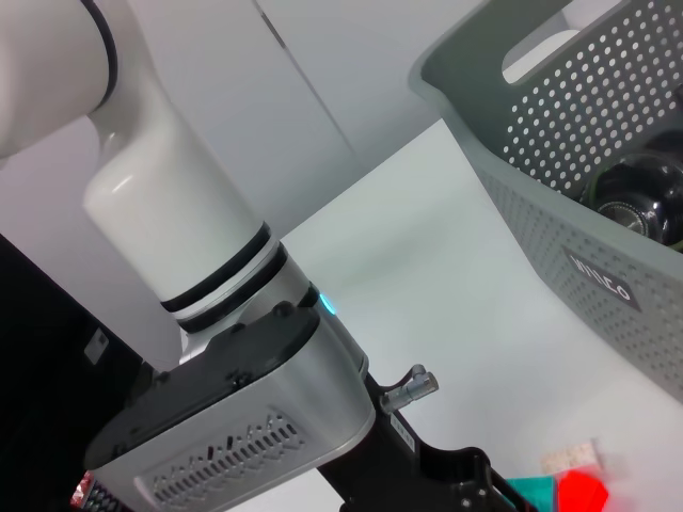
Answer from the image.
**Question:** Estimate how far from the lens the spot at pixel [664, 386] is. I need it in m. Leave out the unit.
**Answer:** 0.371

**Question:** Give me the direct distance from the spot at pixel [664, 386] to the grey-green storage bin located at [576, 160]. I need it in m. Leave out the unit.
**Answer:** 0.206

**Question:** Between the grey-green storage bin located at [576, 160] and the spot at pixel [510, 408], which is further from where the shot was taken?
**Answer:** grey-green storage bin located at [576, 160]

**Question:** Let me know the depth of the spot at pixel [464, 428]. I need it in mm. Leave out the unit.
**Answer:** 439

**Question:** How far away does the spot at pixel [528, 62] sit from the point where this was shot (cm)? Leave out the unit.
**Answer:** 78.6

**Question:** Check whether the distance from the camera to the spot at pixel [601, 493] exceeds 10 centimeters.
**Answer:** yes

